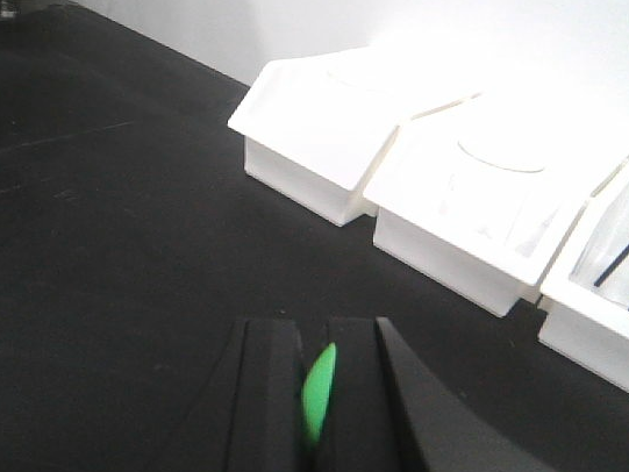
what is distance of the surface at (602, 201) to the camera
Roughly 0.421 metres

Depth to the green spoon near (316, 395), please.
Roughly 0.094 metres

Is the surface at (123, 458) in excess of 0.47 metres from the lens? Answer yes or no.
No

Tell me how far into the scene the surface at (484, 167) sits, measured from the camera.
Roughly 0.470 metres

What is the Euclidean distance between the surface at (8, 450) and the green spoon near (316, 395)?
Roughly 0.258 metres

